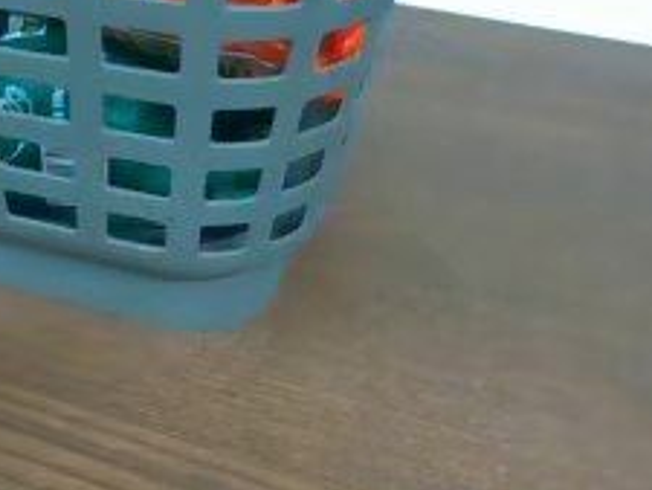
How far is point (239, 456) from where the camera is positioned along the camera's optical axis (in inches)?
12.10

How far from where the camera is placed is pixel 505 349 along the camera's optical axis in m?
0.370

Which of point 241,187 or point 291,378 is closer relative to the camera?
point 241,187

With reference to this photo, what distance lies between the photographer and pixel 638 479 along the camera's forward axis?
0.330 metres

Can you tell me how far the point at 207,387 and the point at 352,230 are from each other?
11.6cm

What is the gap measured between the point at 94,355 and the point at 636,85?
364 mm

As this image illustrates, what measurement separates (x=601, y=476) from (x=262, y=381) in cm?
11.4

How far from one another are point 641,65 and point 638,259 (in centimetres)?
19.5

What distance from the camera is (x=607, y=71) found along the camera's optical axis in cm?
57.2

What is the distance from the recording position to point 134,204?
0.300 metres

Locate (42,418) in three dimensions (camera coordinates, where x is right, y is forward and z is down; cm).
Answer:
(-9.5, 30.4, 5.8)

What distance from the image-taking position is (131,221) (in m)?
0.312

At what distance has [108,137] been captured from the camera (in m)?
0.281

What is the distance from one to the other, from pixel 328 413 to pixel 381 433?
18mm

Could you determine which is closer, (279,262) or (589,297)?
(279,262)

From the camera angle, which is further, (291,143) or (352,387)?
(352,387)

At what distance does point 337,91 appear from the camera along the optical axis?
0.971 feet

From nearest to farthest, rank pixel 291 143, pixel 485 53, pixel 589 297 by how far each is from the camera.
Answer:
pixel 291 143 → pixel 589 297 → pixel 485 53

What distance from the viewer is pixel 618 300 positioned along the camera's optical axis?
405 millimetres

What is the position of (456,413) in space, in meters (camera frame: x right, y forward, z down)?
(0.043, 0.339, 0.058)

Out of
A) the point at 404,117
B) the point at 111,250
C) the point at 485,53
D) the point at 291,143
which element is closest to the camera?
the point at 291,143

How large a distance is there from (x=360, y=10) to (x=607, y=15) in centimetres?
37.3

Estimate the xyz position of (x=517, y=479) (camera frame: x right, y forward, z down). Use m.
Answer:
(0.059, 0.321, 0.076)
